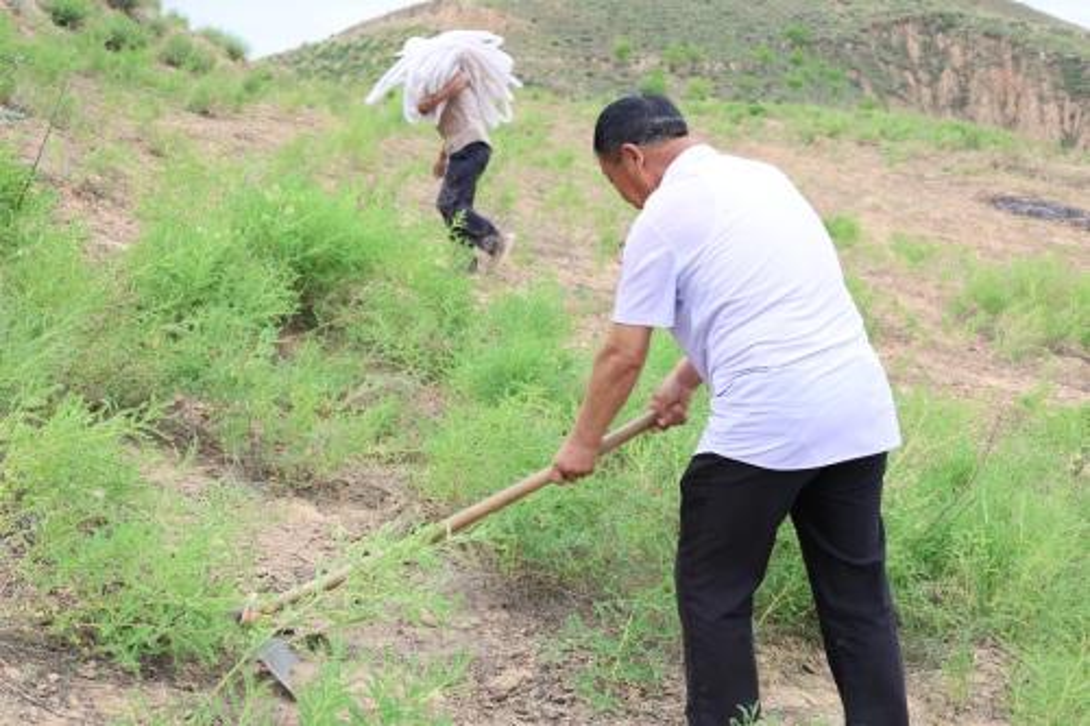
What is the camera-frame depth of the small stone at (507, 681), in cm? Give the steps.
Edges: (491, 695), (528, 669)
Physical size across the line of sight ≈ 11.7 cm
Apparent size = √((528 - 491)² + (695 - 669)²) = 45 px
Focal length ≈ 1270 px
Depth = focal length × physical size / apparent size = 1270 × 11.7 / 45 = 330.2 cm
